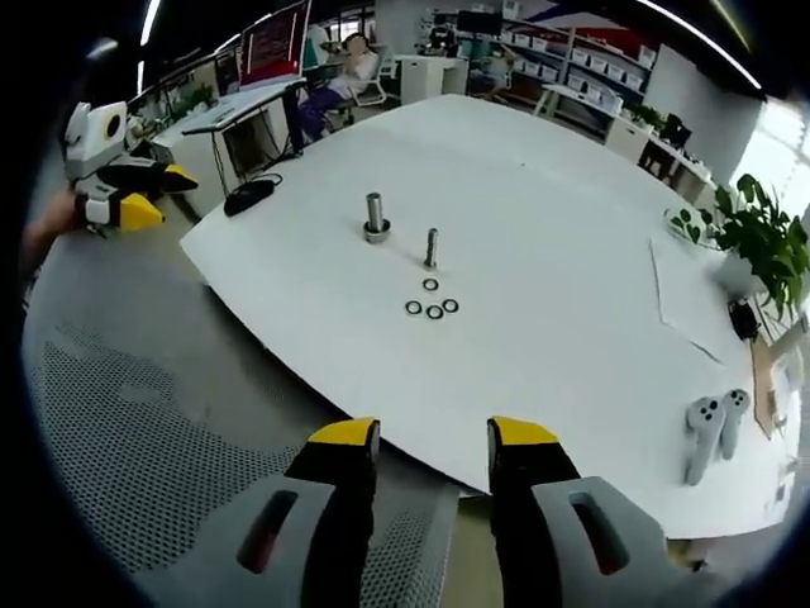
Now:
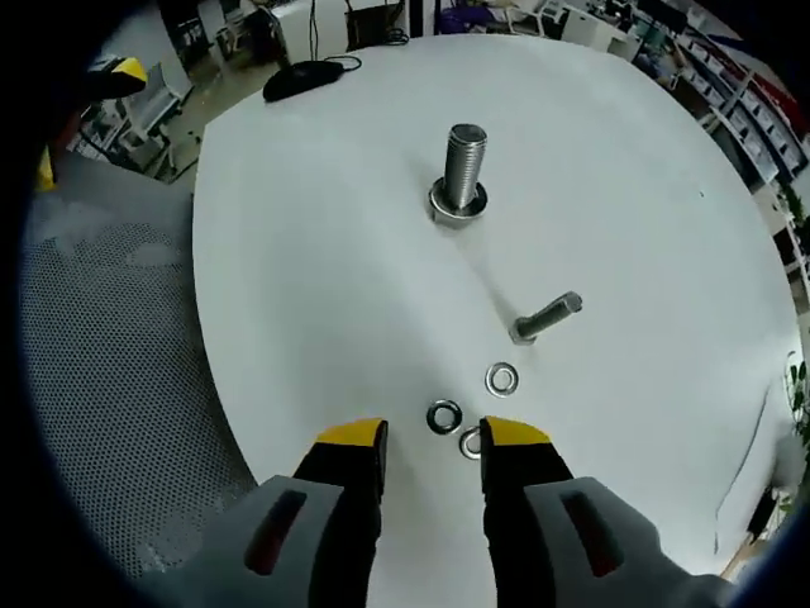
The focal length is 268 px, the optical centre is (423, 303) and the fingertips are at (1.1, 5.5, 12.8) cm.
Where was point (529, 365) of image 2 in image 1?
[440, 276]
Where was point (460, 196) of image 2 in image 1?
[377, 226]
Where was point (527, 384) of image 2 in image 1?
[443, 283]
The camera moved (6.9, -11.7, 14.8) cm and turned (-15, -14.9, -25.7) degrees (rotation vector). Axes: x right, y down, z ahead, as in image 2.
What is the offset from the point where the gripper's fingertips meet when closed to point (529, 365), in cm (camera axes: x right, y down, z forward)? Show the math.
In image 1: (440, 276)
Lens distortion: small
Without the rotation = (440, 276) rotated by (15, 14.9, 25.7) degrees = (542, 228)
Shift in y = 228 - 365 = -137 px
Pixels from centre = 228 - 303 = -75 px
Depth = (focal length × move down - pixels from centre × move ahead) / shift = (268 × (-11.7) - (-75) × 14.8) / (-137) = (-3135.6 - (-1110)) / (-137) = -2025.6 / (-137) = 14.8 cm
Right of the camera ≈ 6.3 cm
Down from the camera ≈ 3.7 cm
From the fingertips = (right, down, depth) - fingertips = (6.3, 3.7, 14.8) - (1.1, 5.5, 12.8) = (5.2, -1.8, 2.0) cm
Would the fingertips close on that exact spot? no
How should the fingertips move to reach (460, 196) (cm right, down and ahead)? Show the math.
In image 1: (377, 226)
Lens distortion: small
Without the rotation = (377, 226) rotated by (15, 14.9, 25.7) degrees = (504, 145)
Shift in y = 145 - 196 = -51 px
Pixels from centre = 145 - 303 = -158 px
Depth = (focal length × move down - pixels from centre × move ahead) / shift = (268 × (-11.7) - (-158) × 14.8) / (-51) = (-3135.6 - (-2338.4)) / (-51) = -797.2 / (-51) = 15.6 cm
Right of the camera ≈ 2.3 cm
Down from the camera ≈ -6.6 cm
From the fingertips = (right, down, depth) - fingertips = (2.3, -6.6, 15.6) - (1.1, 5.5, 12.8) = (1.2, -12.1, 2.8) cm
Would the fingertips close on that exact spot? no
